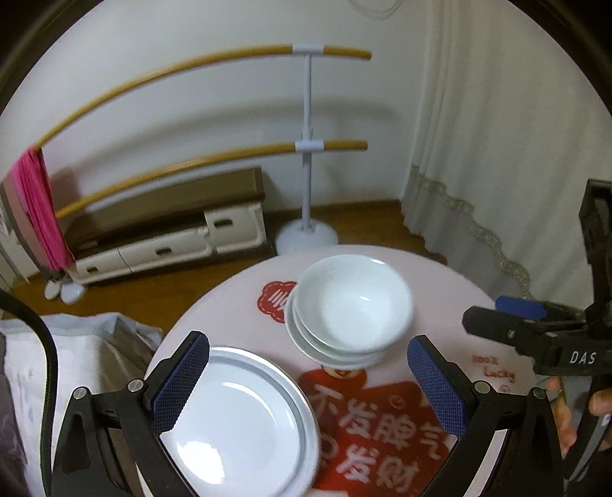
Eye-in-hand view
The front-to-back separation from pixel (339,309) back to pixel (382,199) is 1.42m.
From the camera's viewpoint, the closer of pixel (317,185) and pixel (240,170) is pixel (240,170).
From the viewpoint of this photo, pixel (209,219) is 1.13m away.
